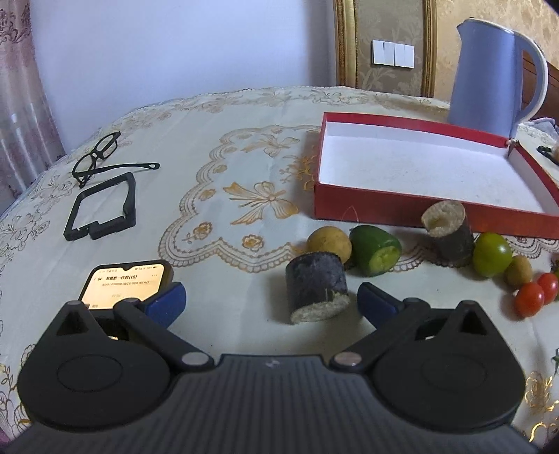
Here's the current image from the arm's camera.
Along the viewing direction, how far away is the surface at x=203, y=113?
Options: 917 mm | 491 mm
491 mm
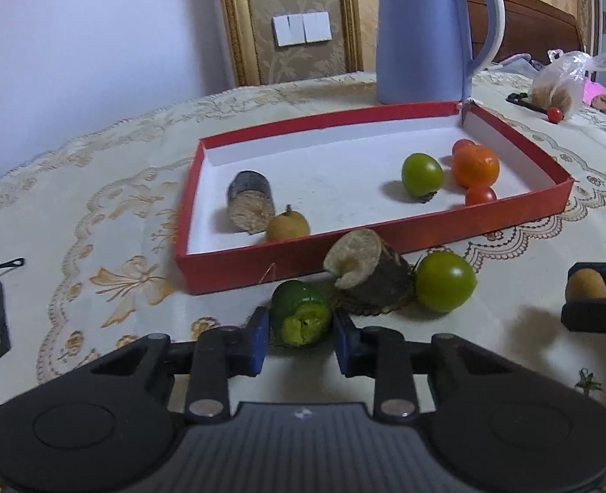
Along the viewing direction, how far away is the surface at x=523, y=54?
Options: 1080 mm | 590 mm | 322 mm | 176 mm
1080 mm
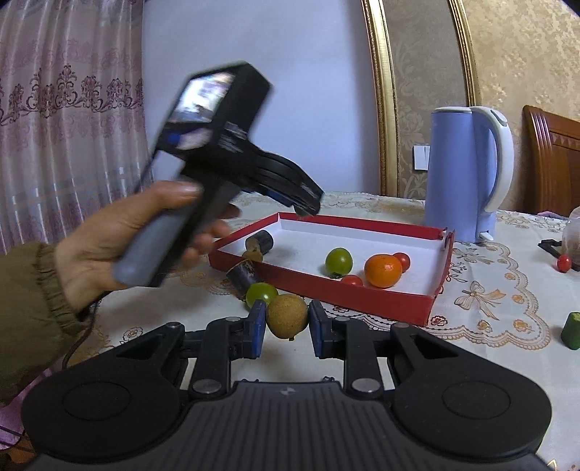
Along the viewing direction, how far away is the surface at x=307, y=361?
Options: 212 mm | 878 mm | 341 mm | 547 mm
212 mm
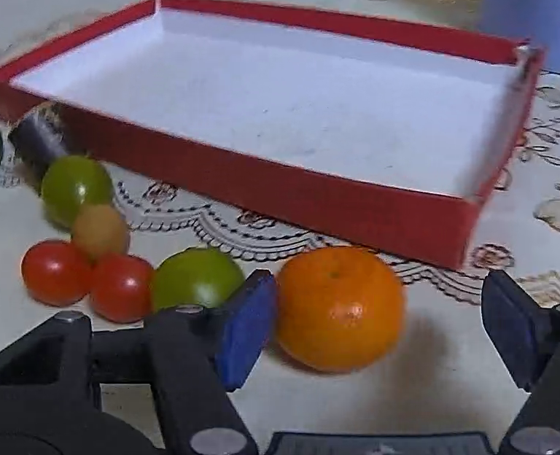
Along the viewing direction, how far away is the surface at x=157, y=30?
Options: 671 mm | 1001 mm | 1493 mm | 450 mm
450 mm
